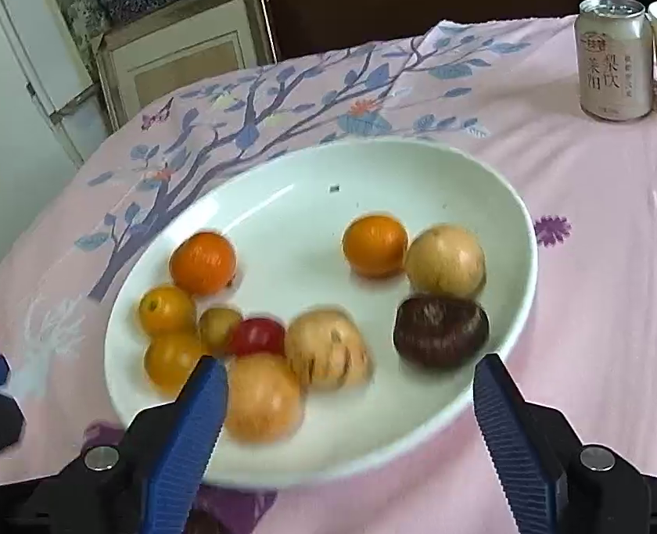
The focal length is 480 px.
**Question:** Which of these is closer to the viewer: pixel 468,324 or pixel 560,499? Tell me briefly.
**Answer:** Closer: pixel 560,499

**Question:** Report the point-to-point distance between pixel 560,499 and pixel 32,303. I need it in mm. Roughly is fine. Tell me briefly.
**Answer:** roughly 451 mm

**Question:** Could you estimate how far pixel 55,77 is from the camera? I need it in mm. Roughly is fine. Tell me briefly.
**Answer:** About 1260 mm.

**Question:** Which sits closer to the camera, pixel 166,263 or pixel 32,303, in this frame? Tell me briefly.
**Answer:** Pixel 166,263 is closer to the camera.

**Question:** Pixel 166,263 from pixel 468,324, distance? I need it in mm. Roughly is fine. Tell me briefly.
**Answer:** Roughly 215 mm in a straight line.

